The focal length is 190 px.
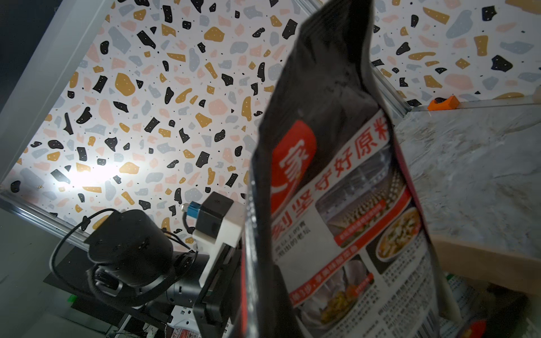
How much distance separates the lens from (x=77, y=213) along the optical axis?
0.628 meters

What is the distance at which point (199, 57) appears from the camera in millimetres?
600

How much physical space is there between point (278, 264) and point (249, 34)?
2.208 ft

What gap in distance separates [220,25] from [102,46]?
0.356 metres

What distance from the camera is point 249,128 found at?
661 millimetres

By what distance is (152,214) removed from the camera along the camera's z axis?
0.669 metres

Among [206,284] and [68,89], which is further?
[68,89]

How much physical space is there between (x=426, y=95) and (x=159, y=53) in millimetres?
841

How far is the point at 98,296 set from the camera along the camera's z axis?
230 mm

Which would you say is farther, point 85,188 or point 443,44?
point 85,188

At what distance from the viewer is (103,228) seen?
0.200 metres

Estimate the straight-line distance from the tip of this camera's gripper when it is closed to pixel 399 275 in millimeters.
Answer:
94

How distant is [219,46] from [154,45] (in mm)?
196

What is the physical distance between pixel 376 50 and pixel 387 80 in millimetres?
120

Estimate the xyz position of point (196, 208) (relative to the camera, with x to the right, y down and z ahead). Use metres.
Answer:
(-0.069, 0.037, 0.186)

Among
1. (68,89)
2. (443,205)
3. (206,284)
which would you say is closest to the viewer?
(206,284)

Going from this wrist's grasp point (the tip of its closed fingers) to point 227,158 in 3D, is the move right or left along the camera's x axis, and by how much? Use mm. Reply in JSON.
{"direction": "left", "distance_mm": 139}

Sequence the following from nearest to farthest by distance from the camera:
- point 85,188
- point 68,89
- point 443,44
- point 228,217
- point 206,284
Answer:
point 228,217, point 206,284, point 443,44, point 68,89, point 85,188

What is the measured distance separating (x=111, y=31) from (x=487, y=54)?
0.959 meters

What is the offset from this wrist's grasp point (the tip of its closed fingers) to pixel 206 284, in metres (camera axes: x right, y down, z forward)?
(-0.063, 0.062, 0.101)

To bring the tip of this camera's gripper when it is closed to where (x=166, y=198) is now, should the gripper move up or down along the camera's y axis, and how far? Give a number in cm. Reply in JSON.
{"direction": "down", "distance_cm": 5.1}

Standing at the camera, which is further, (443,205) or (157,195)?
(157,195)

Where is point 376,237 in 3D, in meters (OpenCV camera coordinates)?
(0.069, 0.041, 0.119)

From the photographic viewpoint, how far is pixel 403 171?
0.129 m

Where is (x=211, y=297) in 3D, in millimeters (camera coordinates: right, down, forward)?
(-54, 117, 184)

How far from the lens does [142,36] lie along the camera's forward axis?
0.573 m

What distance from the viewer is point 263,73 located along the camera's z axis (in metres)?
0.630
